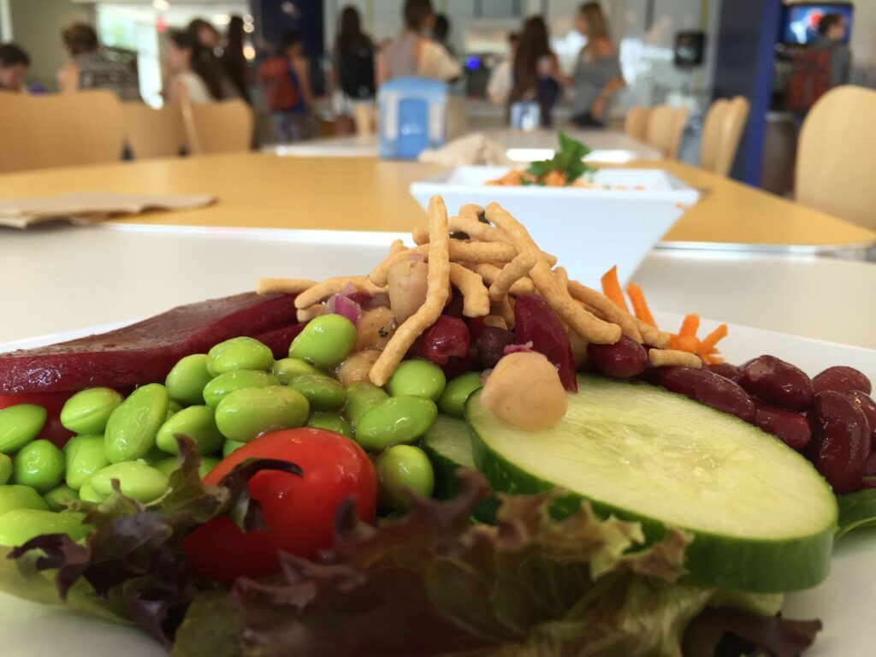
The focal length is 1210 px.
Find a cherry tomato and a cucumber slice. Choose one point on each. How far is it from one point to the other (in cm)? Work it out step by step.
Cherry tomato: pixel (286, 504), depth ≈ 14.4 cm
Cucumber slice: pixel (673, 481), depth ≈ 14.4 cm
Offset in the image plane ≈ 4.6 cm
Depth offset = 14.4 - 14.4 = 0.0 cm
Distance = √(offset in the image plane² + depth offset²) = √(4.6² + 0.0²) = 4.6 cm
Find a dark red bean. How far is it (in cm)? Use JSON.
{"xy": [839, 440], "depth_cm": 16.4}
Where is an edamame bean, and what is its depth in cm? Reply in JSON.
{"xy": [260, 411], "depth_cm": 15.6}
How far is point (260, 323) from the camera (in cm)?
19.3
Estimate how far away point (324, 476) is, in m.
0.146
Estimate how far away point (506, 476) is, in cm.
14.4
